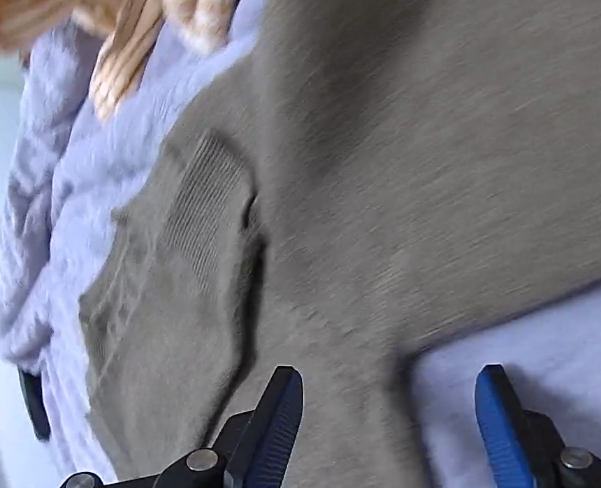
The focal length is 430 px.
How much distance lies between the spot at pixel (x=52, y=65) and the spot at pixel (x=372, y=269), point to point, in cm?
56.2
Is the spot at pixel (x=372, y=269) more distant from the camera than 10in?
No.
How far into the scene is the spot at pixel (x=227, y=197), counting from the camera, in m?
0.207
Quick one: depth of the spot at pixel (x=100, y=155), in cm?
34.5
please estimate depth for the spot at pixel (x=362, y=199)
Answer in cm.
14.1
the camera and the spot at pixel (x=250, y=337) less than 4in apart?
No.
